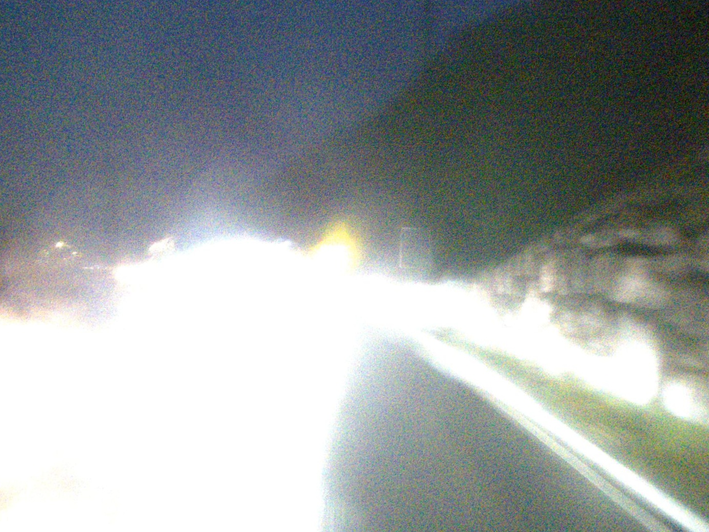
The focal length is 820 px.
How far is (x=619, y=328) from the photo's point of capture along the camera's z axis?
9.78 metres

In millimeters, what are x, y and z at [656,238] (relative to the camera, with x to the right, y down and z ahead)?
(3349, -293, 9077)

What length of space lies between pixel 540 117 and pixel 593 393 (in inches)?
1162

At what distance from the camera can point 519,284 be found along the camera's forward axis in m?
15.6

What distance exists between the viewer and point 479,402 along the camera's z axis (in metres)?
10.3

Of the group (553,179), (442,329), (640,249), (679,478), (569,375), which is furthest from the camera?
(553,179)

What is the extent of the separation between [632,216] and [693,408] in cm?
285

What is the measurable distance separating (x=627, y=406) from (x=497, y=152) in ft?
98.9

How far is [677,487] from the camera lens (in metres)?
5.73

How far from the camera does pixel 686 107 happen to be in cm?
1907

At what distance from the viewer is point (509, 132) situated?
3765 cm

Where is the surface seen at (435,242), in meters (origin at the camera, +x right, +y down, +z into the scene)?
(4.24, -1.17, 42.74)

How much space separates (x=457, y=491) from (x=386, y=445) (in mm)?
1649

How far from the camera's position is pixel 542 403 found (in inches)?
377

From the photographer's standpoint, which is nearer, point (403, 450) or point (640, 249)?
point (403, 450)

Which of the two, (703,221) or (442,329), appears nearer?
(703,221)

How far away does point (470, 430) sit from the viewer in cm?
841

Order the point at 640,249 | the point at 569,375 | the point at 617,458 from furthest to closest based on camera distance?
the point at 569,375 → the point at 640,249 → the point at 617,458

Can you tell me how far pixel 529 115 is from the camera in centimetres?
3819

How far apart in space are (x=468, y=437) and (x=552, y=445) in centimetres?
83

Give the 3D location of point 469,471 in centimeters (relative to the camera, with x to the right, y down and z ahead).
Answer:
(94, 161, 671)

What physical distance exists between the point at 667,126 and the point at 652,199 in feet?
49.6
